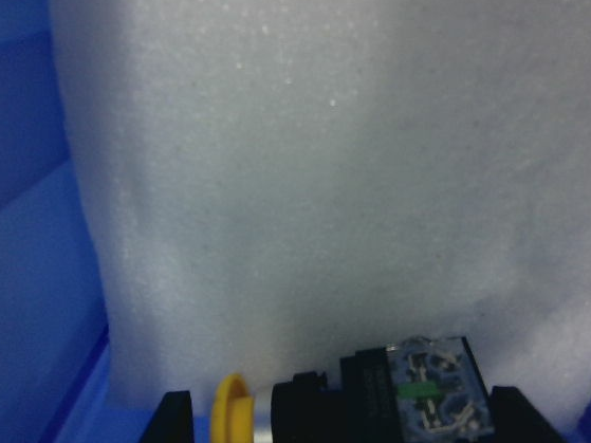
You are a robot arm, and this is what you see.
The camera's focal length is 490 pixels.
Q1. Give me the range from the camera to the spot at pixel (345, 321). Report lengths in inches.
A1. 5.9 inches

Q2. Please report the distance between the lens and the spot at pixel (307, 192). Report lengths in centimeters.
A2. 13.2 centimeters

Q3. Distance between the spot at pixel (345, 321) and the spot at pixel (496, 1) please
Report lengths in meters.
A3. 0.095 meters

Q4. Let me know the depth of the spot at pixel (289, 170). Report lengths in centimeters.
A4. 12.9 centimeters

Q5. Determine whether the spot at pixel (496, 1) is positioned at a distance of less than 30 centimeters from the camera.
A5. yep

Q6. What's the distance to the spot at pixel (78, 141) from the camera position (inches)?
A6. 5.0 inches

